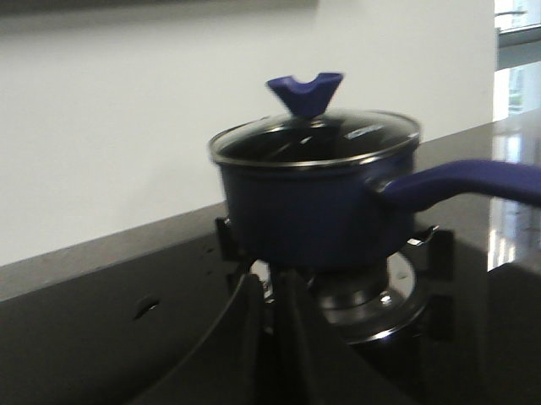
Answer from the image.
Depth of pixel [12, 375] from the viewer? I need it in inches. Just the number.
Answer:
13.1
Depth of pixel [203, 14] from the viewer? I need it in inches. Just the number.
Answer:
20.9
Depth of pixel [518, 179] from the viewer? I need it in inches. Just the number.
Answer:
7.8
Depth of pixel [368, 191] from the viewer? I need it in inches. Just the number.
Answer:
10.7
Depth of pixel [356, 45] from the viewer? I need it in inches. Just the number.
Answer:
25.4
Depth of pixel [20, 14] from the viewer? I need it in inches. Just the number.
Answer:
17.5
